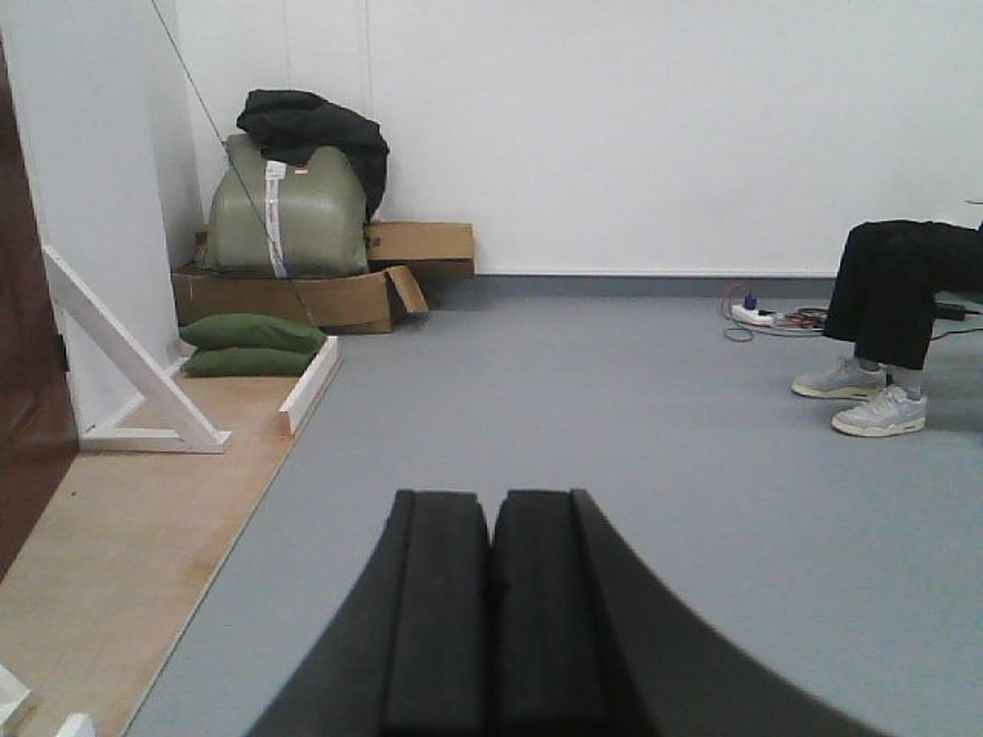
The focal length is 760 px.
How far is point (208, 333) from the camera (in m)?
2.54
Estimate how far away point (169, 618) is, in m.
1.44
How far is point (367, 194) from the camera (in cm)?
318.0
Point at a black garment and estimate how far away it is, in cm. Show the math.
Location: (287, 122)
Endpoints: (247, 96), (384, 178)
Span in the image = √((384 − 247)² + (178 − 96)²) = 160 px
Actual span ≈ 62.1 cm
Distance from the camera = focal length × actual span ÷ span in the image = 760 × 62.1 ÷ 160 = 295.0 cm
